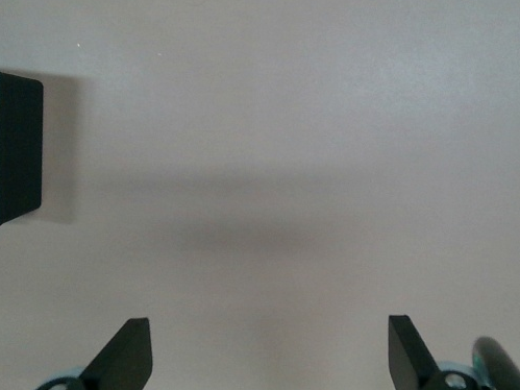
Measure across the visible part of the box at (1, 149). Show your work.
True span ≈ 22.7 cm
Endpoints: (1, 72), (1, 223)
Span in pixels = 223 − 72 = 151 px
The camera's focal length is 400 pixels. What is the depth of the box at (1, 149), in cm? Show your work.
Distance from the camera = focal length × true span / span in pixels = 400 × 22.7 / 151 = 60.1 cm
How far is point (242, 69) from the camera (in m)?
0.628
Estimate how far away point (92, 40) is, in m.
0.653
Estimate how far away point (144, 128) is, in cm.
66.3
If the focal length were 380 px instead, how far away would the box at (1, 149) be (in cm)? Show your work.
Distance from the camera = focal length × true span / span in pixels = 380 × 22.7 / 151 = 57.1 cm
